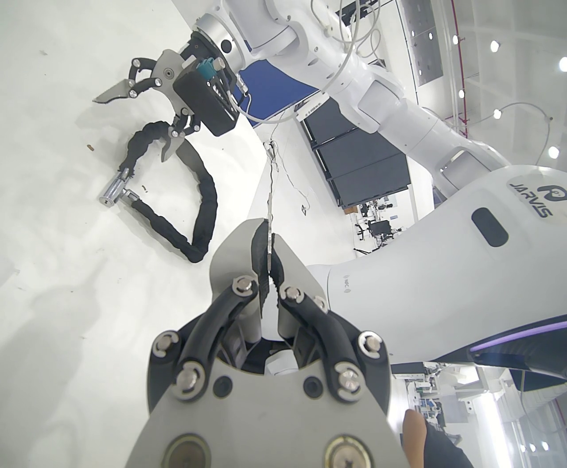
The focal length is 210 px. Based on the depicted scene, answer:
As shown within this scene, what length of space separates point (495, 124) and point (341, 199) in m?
3.94

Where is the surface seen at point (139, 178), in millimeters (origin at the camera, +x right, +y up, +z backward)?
(-199, 89, -315)

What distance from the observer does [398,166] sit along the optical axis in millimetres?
3962

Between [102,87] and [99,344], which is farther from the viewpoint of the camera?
[102,87]

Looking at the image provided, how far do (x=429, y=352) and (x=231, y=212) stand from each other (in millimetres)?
444

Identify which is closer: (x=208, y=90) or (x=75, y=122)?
(x=208, y=90)

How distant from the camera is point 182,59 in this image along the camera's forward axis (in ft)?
0.82

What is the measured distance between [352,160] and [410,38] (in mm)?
3795

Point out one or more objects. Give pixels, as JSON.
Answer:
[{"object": "key", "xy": [269, 243]}]

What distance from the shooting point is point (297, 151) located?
346.6cm

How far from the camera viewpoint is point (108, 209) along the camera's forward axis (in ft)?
0.87

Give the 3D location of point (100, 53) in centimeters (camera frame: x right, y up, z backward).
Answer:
(-27.2, 29.2, -30.5)

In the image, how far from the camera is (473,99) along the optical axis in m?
4.83

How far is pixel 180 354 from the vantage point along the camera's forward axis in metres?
0.07

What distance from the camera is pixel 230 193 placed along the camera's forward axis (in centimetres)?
50.5

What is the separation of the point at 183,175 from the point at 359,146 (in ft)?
13.99

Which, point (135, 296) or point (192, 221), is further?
point (192, 221)

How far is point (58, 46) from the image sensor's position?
0.25 metres
